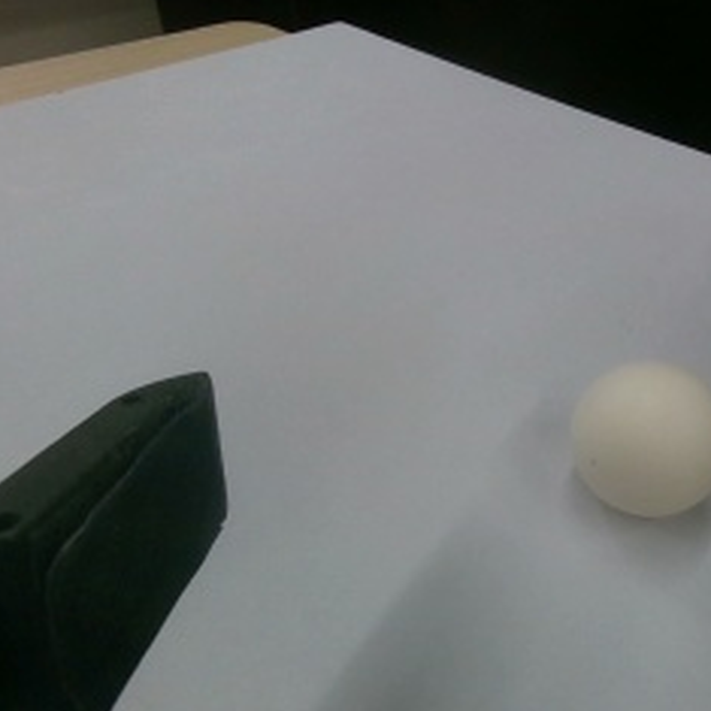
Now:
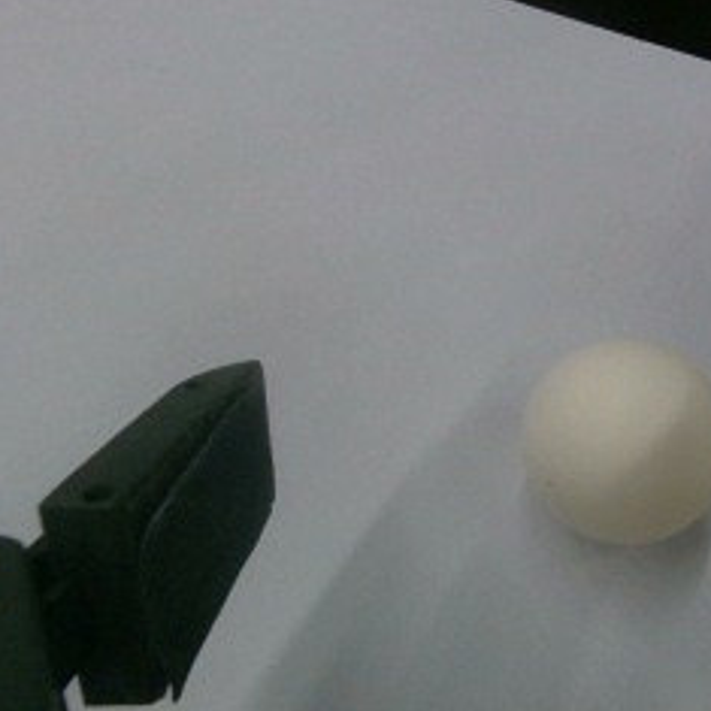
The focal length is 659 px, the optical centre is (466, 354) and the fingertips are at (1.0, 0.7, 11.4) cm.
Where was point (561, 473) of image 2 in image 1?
[603, 453]
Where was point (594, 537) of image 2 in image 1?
[625, 507]
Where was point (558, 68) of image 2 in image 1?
[585, 157]
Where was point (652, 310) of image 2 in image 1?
[670, 351]
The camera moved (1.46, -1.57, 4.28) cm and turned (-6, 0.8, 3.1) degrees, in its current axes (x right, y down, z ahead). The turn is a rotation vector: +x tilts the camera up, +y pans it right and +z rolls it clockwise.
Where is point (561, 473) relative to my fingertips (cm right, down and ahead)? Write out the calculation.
Same point in image 1: (603, 453)
Lens distortion: small
Corrected for the turn = (603, 453) rotated by (6, -0.8, -3.1) degrees = (595, 376)
Shift in y = 376 − 473 = -97 px
Pixels from centre = 376 − 354 = 22 px
Depth = (focal length × move down − pixels from centre × move ahead) / shift = (659 × (-1.57) − 22 × 4.28) / (-97) = (-1034.63 − 94.16) / (-97) = -1128.79 / (-97) = 11.6 cm
Right of the camera = (x − centre x) × depth / focal length = (561 − 466) × 11.6 / 659 = 1.7 cm
Down from the camera = (y − centre y) × depth / focal length = (473 − 354) × 11.6 / 659 = 2.1 cm
From the fingertips = (right, down, depth) − fingertips = (1.7, 2.1, 11.6) − (1.0, 0.7, 11.4) = (0.7, 1.4, 0.2) cm
Would closing now pinch that exact spot? maybe
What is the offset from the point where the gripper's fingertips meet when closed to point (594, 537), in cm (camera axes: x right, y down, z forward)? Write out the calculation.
Same point in image 1: (625, 507)
Lens distortion: small
Corrected for the turn = (625, 507) rotated by (6, -0.8, -3.1) degrees = (619, 427)
Shift in y = 427 − 537 = -110 px
Pixels from centre = 427 − 354 = 73 px
Depth = (focal length × move down − pixels from centre × move ahead) / shift = (659 × (-1.57) − 73 × 4.28) / (-110) = (-1034.63 − 312.44) / (-110) = -1347.07 / (-110) = 12.2 cm
Right of the camera = (x − centre x) × depth / focal length = (594 − 466) × 12.2 / 659 = 2.4 cm
Down from the camera = (y − centre y) × depth / focal length = (537 − 354) × 12.2 / 659 = 3.4 cm
From the fingertips = (right, down, depth) − fingertips = (2.4, 3.4, 12.2) − (1.0, 0.7, 11.4) = (1.4, 2.7, 0.8) cm
Would closing now pinch that exact spot? no
